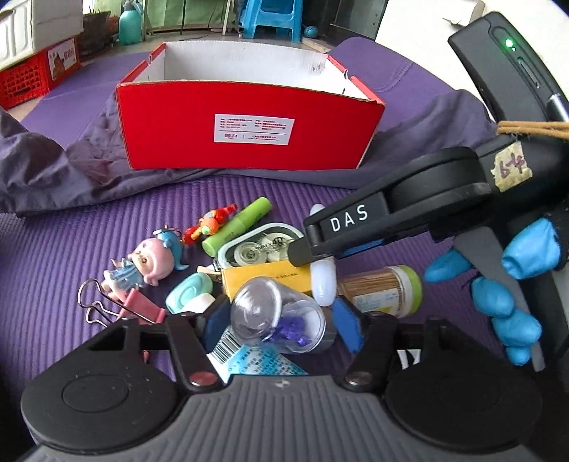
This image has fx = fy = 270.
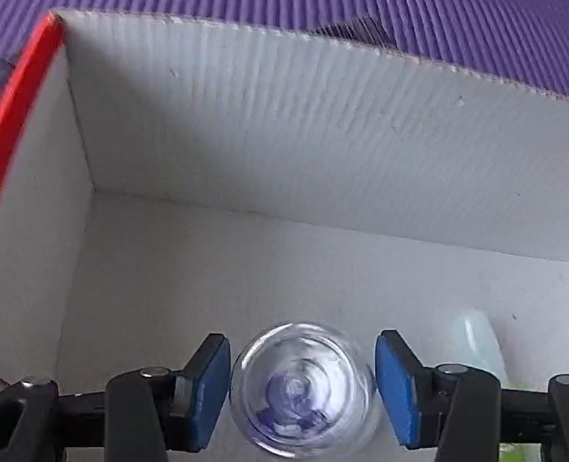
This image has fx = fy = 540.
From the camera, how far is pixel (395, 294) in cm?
It's 24 cm away.
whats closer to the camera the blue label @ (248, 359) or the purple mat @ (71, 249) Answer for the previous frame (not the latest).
The blue label sits closer.
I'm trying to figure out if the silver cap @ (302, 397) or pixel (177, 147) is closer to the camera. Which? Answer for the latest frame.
The silver cap @ (302, 397) is closer.
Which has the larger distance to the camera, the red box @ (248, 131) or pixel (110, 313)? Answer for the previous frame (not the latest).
That would be the red box @ (248, 131).
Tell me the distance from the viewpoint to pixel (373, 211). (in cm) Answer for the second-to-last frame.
I'd estimate 9 cm.
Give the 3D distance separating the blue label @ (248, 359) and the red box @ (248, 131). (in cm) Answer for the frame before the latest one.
Estimated: 21 cm.
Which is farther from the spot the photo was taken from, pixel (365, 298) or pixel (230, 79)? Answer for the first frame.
Pixel (230, 79).
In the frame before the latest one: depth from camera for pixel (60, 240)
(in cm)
20 cm, roughly.
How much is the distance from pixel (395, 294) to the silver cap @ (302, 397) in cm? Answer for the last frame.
Looks like 10 cm.
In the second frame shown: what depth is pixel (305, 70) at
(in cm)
Pixel (305, 70) sits about 16 cm away.
